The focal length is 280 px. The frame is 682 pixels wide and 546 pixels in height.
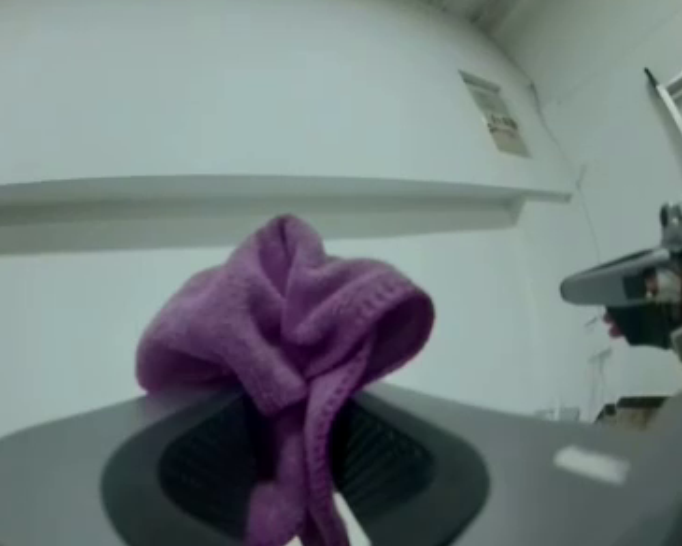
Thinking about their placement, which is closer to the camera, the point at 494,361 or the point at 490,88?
the point at 494,361

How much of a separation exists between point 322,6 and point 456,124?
0.697 meters

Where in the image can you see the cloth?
(284, 348)

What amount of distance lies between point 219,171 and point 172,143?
128 millimetres

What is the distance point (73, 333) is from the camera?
0.458 m

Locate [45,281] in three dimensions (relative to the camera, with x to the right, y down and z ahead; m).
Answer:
(-0.678, 0.040, 0.437)

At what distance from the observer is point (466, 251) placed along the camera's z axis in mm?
1034

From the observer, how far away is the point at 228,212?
0.670m

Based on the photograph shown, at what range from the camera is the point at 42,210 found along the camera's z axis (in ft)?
1.446

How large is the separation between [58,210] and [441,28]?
6.130 feet

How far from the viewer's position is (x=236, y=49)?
617mm

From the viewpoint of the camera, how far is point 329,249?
2.569ft

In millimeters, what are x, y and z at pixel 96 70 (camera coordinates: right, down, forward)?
(-596, -514, 428)

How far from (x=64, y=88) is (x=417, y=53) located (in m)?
1.274

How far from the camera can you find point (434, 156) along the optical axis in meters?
0.852

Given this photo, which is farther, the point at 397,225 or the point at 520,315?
the point at 520,315

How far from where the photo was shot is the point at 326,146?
0.671 metres

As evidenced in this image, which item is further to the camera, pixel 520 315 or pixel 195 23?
pixel 520 315
